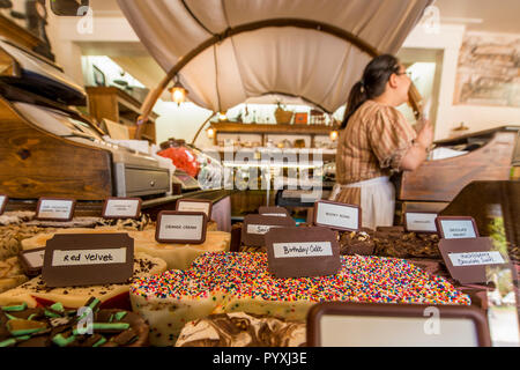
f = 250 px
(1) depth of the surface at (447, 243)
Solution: 0.280 metres
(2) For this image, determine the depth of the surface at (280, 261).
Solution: 0.264 metres
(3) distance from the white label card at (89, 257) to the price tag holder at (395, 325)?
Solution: 0.266 metres
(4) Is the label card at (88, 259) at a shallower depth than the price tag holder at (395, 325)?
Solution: no
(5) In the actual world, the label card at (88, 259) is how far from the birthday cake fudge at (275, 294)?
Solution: 0.185 metres
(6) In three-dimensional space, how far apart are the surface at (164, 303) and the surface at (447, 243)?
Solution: 0.303 metres
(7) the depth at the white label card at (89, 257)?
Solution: 0.246 metres
